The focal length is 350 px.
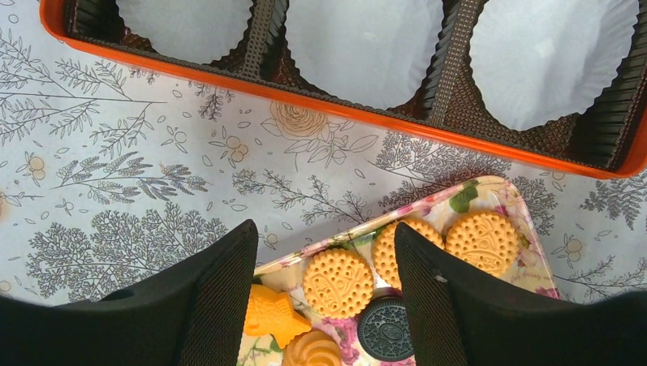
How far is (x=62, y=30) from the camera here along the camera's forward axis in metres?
0.19

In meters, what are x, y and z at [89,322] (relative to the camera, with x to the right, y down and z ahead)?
(-0.031, 0.019, 0.047)

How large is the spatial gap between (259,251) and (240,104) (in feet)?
0.34

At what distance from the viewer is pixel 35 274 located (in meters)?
0.26

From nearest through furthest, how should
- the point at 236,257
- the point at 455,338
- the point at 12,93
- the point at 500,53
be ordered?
the point at 455,338, the point at 236,257, the point at 500,53, the point at 12,93

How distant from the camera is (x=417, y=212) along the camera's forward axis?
235 millimetres

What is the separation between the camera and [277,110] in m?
0.24

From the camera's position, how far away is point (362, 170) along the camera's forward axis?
9.35 inches

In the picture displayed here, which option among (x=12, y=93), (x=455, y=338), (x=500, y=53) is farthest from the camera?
(x=12, y=93)

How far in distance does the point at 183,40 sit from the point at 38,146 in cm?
13.1

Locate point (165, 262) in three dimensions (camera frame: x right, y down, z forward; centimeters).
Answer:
(-11.4, 5.7, 25.3)

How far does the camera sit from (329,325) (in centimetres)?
24.7

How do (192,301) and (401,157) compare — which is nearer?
(192,301)

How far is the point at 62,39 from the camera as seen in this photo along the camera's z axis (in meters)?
0.18

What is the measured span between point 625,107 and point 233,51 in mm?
235

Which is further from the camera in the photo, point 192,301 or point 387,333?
point 387,333

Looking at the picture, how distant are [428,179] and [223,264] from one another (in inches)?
6.66

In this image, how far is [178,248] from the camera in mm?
252

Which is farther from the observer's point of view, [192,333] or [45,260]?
[45,260]

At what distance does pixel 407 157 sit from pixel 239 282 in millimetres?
152

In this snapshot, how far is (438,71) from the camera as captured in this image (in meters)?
0.21

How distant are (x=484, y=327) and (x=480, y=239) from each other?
0.17 meters

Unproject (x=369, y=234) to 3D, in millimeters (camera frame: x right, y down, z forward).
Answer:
(32, 35, 239)
